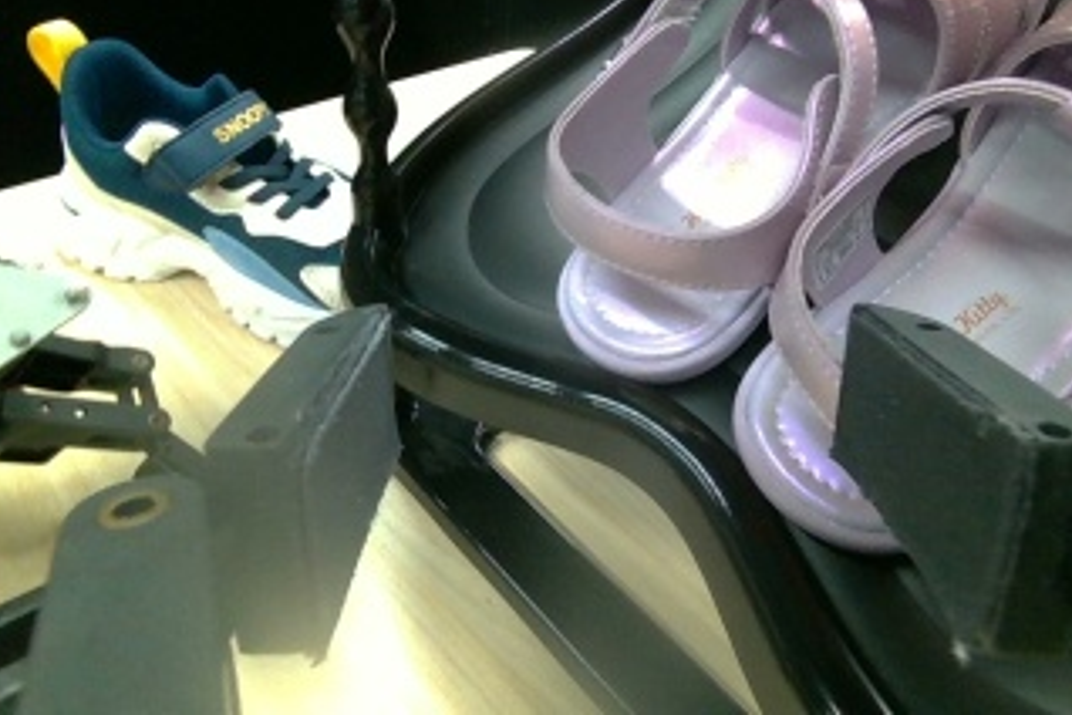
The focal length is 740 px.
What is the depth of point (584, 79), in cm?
26.5
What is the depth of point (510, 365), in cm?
18.8
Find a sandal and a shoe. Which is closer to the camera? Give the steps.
Sandal: pixel (814, 96), depth ≈ 14.8 cm
Shoe: pixel (193, 193), depth ≈ 32.4 cm
Compare the depths: 14.8 < 32.4
Answer: sandal
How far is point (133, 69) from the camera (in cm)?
35.6
